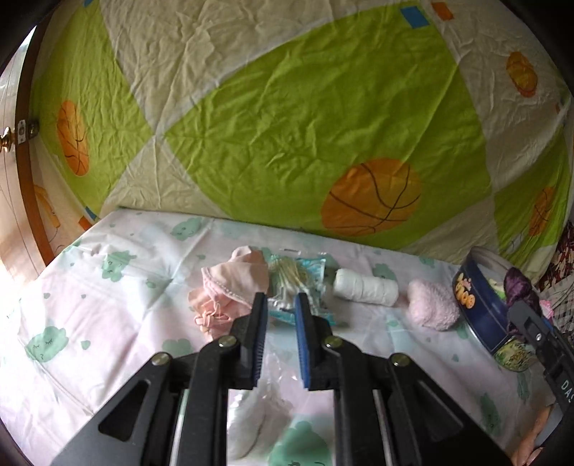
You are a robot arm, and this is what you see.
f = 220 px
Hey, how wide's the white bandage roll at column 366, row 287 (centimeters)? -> roughly 3.2 centimeters
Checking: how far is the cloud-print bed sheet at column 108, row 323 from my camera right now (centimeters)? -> Estimated at 15.6 centimeters.
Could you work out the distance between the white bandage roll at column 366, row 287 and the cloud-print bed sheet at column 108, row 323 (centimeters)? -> I'd say 27.9 centimeters.
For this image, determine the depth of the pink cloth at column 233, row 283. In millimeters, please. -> I'd estimate 202 millimeters.
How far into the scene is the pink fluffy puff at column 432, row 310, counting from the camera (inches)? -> 8.1 inches.
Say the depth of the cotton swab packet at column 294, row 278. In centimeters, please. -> Its depth is about 22.4 centimeters.
